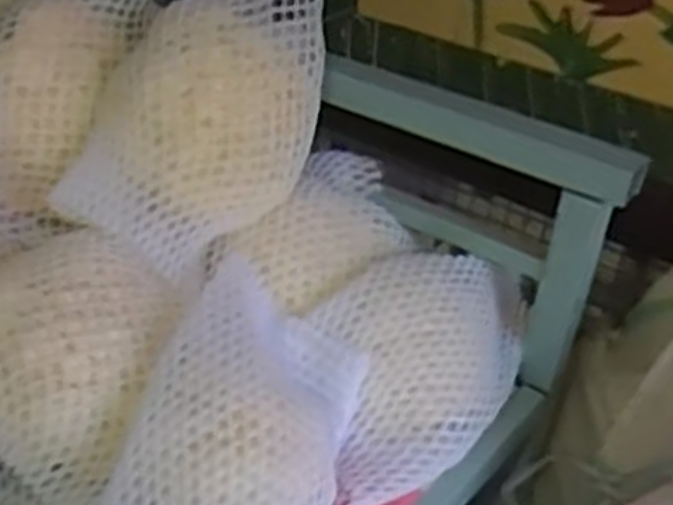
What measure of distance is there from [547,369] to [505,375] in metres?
0.039

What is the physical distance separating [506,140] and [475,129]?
31 mm

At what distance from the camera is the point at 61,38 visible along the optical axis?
75.6cm

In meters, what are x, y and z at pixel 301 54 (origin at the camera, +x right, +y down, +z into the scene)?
(-0.030, -0.155, 0.772)

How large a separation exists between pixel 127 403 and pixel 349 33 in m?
0.812

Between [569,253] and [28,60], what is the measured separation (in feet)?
1.450

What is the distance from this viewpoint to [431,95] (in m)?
0.809

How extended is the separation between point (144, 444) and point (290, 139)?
273 mm

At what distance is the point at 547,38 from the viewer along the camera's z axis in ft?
3.885

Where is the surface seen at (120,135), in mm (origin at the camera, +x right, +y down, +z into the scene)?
(-162, -87, 712)

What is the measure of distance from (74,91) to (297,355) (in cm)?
27.6

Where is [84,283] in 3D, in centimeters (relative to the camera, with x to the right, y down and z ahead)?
(-18.5, 2.3, 68.6)

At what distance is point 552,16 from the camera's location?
45.78 inches

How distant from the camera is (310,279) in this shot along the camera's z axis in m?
0.768

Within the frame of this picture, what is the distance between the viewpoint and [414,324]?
73.8 cm

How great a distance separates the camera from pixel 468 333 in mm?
758

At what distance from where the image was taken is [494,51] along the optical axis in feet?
4.020

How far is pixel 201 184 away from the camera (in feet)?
2.371
